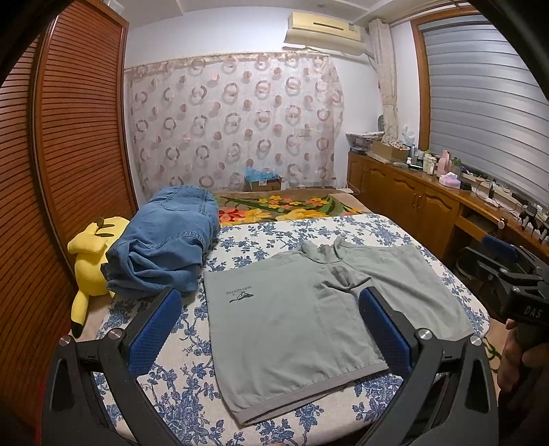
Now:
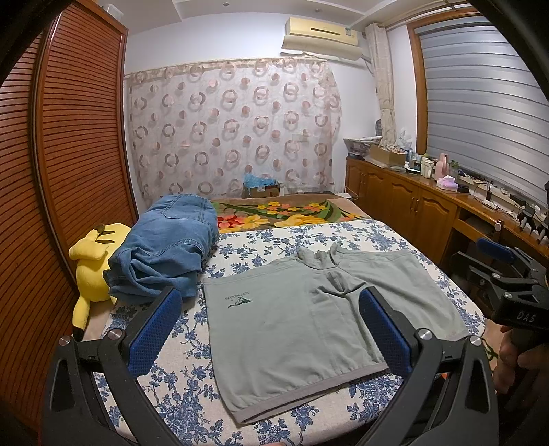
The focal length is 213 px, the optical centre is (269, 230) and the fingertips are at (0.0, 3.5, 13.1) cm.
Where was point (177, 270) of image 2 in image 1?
[177, 263]
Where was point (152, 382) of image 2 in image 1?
[150, 380]
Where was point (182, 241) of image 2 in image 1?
[182, 233]
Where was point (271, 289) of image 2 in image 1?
[274, 283]
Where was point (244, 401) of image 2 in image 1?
[246, 400]
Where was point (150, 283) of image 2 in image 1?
[149, 277]
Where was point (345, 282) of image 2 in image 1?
[350, 276]
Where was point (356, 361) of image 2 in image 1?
[362, 359]
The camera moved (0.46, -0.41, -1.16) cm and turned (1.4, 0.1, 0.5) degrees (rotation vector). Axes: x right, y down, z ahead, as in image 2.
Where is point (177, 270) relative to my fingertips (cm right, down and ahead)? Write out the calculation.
Match in image 1: (177, 263)
Lens distortion: small
Without the rotation = (177, 263) rotated by (-1.4, -0.1, -0.5) degrees = (176, 269)
Parallax in x = 176 - 177 = -1 px, too small to triangulate
Depth by eye ≈ 30.3 cm
Right of the camera ≈ -14.1 cm
Down from the camera ≈ 6.2 cm
From the fingertips = (right, down, depth) - fingertips = (-14.1, 6.2, 30.3) - (0.0, 3.5, 13.1) = (-14.1, 2.7, 17.2) cm
Would closing now pinch that exact spot? no
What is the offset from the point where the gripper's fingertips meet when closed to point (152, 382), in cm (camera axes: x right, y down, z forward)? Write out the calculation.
Match in image 1: (150, 380)
Lens distortion: too large to triangulate
Depth by eye ≈ 18.6 cm
Right of the camera ≈ -14.7 cm
Down from the camera ≈ 19.1 cm
From the fingertips = (right, down, depth) - fingertips = (-14.7, 19.1, 18.6) - (0.0, 3.5, 13.1) = (-14.7, 15.6, 5.5) cm
Would closing now pinch that exact spot? no
